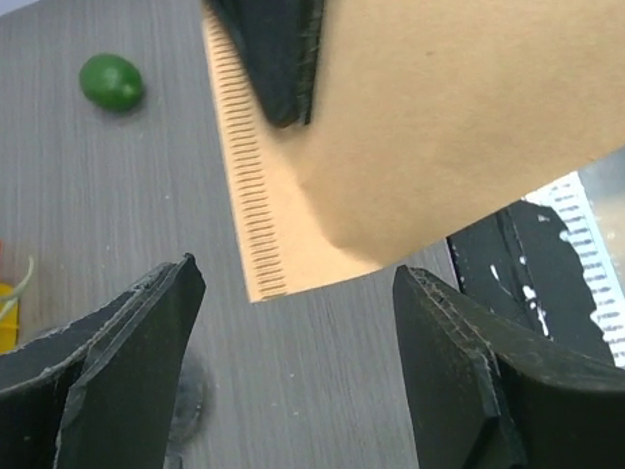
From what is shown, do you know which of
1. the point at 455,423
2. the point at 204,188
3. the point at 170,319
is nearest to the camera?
the point at 455,423

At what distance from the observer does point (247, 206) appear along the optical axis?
133 mm

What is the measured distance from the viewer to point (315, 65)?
0.123 meters

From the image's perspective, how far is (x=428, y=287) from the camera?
0.123 m

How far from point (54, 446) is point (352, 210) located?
0.270 ft

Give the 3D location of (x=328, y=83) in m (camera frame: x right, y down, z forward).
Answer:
(0.004, -0.035, 0.122)

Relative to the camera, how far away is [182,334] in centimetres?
14.3

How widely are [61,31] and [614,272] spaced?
75.0cm

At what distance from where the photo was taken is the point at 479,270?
496 millimetres

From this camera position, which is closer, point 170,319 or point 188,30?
point 170,319

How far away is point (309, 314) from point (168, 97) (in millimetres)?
328

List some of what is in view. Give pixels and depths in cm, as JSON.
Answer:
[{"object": "small green fruit", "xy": [112, 83], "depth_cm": 61.2}, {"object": "filter", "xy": [467, 61], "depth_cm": 10.9}]

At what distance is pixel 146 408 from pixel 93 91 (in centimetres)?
59.6

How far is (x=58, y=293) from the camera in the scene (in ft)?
2.017

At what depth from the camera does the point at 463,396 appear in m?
0.090

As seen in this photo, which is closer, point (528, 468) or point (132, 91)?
point (528, 468)

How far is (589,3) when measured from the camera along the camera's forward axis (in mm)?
105

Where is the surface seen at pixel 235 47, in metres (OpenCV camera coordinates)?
(-0.020, -0.048, 0.135)
